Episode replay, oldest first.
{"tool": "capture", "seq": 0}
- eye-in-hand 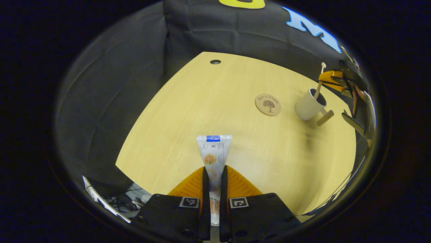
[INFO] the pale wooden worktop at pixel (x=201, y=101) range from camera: 14.3 in
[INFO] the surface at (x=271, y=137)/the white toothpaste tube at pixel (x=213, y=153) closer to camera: the white toothpaste tube at pixel (x=213, y=153)
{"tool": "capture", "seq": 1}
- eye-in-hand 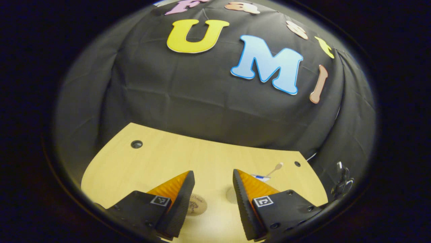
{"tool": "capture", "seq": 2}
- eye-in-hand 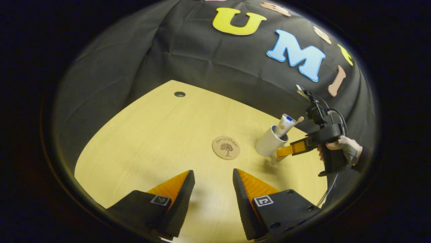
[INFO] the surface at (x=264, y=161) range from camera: 13.0 in
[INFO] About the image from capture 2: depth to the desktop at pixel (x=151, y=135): 10.5 in
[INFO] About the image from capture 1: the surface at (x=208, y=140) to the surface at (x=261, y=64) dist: 24.6 in
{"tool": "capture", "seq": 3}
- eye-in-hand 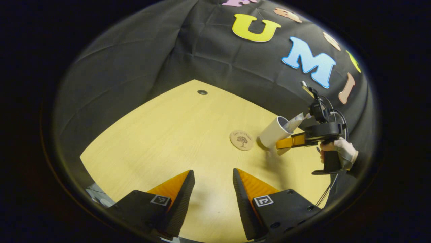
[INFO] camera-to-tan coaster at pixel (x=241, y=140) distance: 14.6 in
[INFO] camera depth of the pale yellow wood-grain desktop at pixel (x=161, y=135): 11.4 in
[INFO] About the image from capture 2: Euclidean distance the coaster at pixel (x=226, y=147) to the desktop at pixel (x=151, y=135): 9.1 in
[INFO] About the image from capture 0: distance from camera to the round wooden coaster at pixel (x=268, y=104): 13.8 in
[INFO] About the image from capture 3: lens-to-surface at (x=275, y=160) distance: 13.6 in
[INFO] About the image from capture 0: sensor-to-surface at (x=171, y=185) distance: 8.7 in
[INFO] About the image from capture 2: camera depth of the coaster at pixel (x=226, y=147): 12.8 in
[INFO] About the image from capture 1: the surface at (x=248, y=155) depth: 21.1 in
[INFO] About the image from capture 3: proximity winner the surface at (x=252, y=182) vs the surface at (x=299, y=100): the surface at (x=252, y=182)
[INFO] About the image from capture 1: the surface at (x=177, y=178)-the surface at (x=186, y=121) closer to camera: the surface at (x=177, y=178)
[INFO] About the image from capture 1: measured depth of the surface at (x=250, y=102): 22.9 in
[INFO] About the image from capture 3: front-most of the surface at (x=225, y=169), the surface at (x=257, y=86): the surface at (x=225, y=169)
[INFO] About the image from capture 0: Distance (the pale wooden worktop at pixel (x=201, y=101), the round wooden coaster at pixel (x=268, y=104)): 9.4 in
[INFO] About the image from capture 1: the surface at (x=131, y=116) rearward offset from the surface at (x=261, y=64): 4.6 in
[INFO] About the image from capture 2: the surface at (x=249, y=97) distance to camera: 28.4 in
